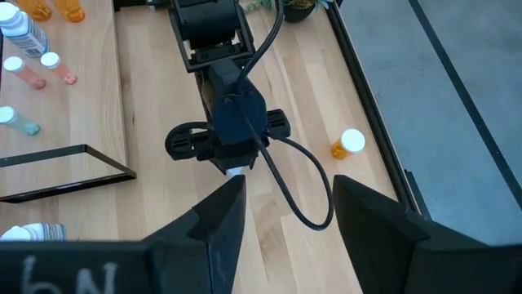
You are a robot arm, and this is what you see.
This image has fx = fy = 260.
Question: How far is it, along the gripper's heading, from the fingertips to the cap located at (352, 138)?
Answer: 14.4 in

Question: How far should you strafe to line up with the cap located at (352, 138)?
Answer: 6.2 in right

